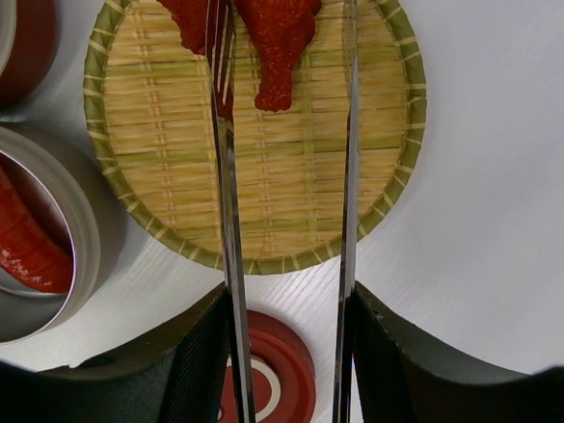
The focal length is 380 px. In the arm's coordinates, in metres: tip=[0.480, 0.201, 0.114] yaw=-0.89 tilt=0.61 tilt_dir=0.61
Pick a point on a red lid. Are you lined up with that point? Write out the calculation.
Red lid: pixel (282, 366)
Where the gripper would land, going straight down: (284, 235)
Gap right in the image ≈ -0.001 m
Gap up in the image ≈ -0.095 m
Image right, in the arm's axes = (cos(yaw), sin(yaw)) = (cos(-0.89), sin(-0.89)) = (0.629, -0.777)
Image up, in the arm's axes = (-sin(yaw), cos(yaw)) = (0.777, 0.629)
Move = gap right × image right + gap up × image up = -0.001 × (0.629, -0.777) + (-0.095) × (0.777, 0.629) = (-0.074, -0.059) m
Goal = tip + move = (0.480, 0.201) + (-0.074, -0.059) = (0.406, 0.142) m
Distance to move = √((-0.074)² + (-0.059)²) = 0.095 m
Lined up (within 0.02 m)? 0.095 ≥ 0.02, so no
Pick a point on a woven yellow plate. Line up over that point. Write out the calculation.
Woven yellow plate: pixel (146, 84)
Where the gripper would land, going straight down: (284, 235)
Gap right in the image ≈ -0.073 m
Gap up in the image ≈ 0.083 m
Image right, in the arm's axes = (cos(yaw), sin(yaw)) = (cos(-0.89), sin(-0.89)) = (0.629, -0.777)
Image up, in the arm's axes = (-sin(yaw), cos(yaw)) = (0.777, 0.629)
Move = gap right × image right + gap up × image up = -0.073 × (0.629, -0.777) + 0.083 × (0.777, 0.629) = (0.019, 0.109) m
Goal = tip + move = (0.480, 0.201) + (0.019, 0.109) = (0.499, 0.310) m
Distance to move = √(0.019² + 0.109²) = 0.111 m
Lined up before moving (within 0.02 m)? 0.111 ≥ 0.02, so no
